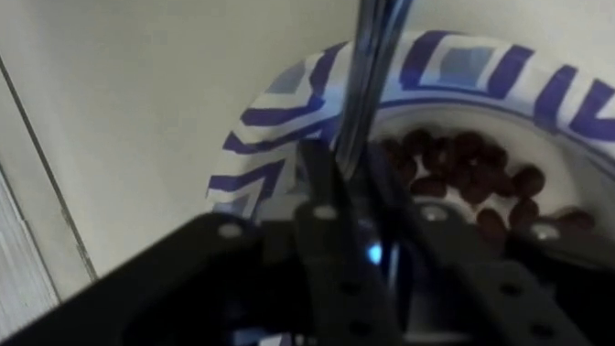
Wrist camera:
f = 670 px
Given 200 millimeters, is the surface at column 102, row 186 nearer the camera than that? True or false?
False

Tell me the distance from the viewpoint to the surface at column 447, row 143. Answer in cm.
Maybe 20.8 centimeters.

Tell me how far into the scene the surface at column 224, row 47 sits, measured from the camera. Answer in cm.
The depth is 24.3 centimeters.

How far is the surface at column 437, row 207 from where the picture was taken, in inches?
The depth is 5.3 inches.

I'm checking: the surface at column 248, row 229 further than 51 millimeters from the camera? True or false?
True

